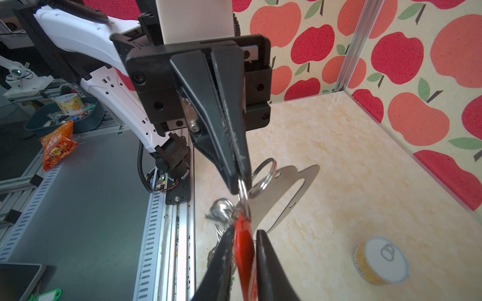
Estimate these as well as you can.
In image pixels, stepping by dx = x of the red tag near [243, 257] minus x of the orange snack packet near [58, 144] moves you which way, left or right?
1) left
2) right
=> 2
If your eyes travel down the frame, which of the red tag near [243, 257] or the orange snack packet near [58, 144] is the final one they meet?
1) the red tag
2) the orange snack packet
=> 1
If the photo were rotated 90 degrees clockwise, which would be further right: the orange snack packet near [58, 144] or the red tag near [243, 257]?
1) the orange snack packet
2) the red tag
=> 1
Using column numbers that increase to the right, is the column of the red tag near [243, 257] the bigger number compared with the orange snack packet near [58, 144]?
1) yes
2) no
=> 1
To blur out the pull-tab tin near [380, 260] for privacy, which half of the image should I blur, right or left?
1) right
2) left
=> 1
